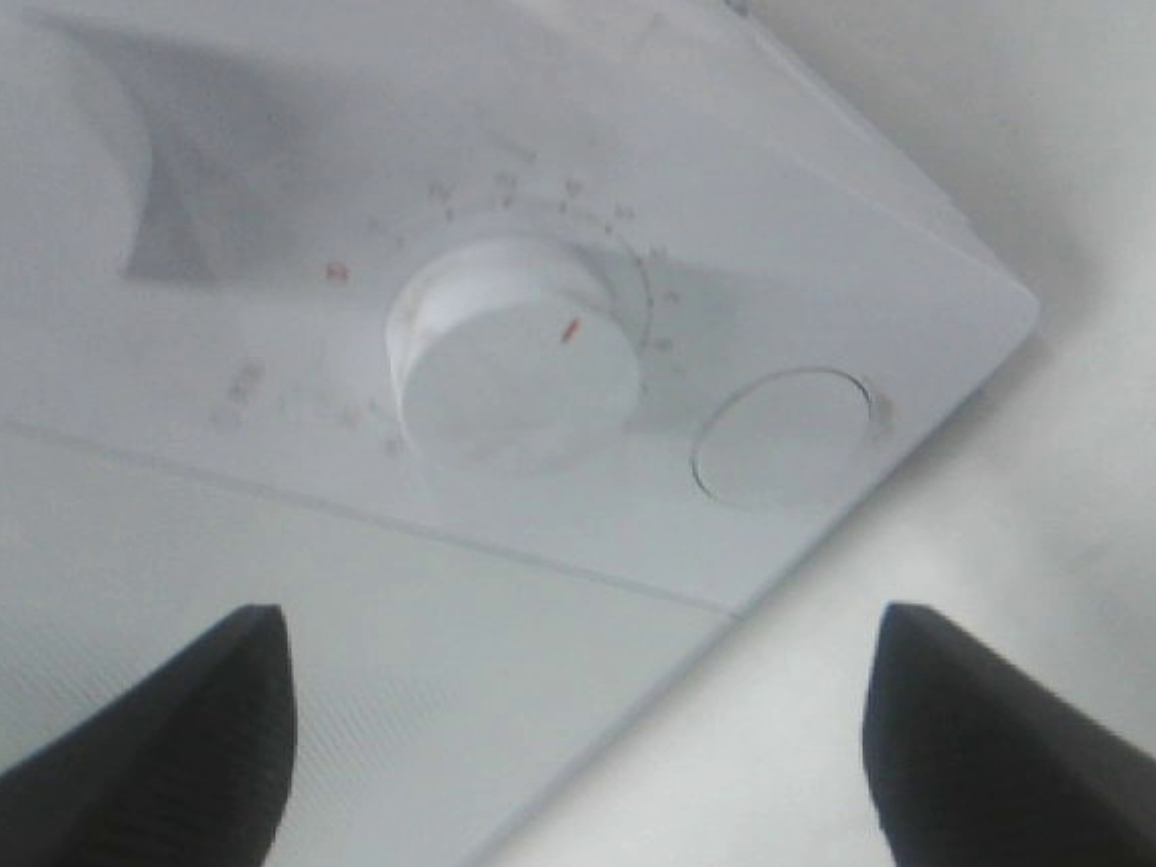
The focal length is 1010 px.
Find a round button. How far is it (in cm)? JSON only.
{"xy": [786, 434], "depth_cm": 19.1}
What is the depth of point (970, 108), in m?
0.244
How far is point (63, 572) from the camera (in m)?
0.177
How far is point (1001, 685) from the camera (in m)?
0.098
